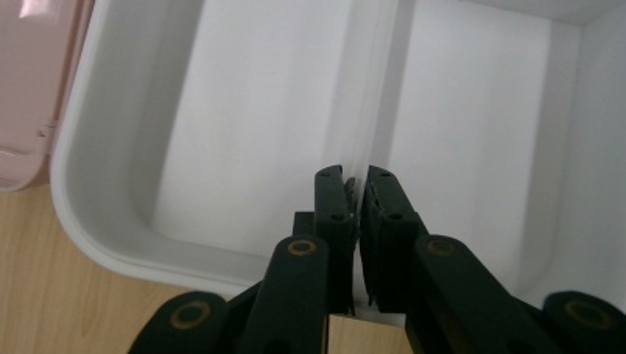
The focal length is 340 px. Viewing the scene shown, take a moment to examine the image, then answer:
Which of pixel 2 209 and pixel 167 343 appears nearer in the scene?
pixel 167 343

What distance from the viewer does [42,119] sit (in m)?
0.221

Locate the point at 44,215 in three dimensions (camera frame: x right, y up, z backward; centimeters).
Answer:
(-25.5, -3.7, -32.2)

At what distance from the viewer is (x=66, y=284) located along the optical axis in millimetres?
316

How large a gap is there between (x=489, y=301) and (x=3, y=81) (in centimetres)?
31.1

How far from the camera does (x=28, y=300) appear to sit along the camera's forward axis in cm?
32.0

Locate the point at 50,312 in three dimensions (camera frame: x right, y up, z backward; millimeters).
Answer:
(-244, -126, -317)

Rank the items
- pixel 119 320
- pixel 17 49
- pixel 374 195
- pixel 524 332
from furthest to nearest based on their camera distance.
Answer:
pixel 119 320, pixel 17 49, pixel 374 195, pixel 524 332

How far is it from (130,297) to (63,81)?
0.191m

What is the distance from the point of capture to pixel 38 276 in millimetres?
320

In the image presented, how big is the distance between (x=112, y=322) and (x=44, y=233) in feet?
0.353

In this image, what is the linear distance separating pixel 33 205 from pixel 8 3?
0.179 metres

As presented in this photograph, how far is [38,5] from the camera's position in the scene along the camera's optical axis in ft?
0.769

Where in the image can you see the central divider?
(380, 89)

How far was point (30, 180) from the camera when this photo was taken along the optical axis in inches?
7.53

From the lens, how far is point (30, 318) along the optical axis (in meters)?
0.319

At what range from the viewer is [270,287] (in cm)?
6.2

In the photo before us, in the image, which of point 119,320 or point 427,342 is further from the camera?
point 119,320
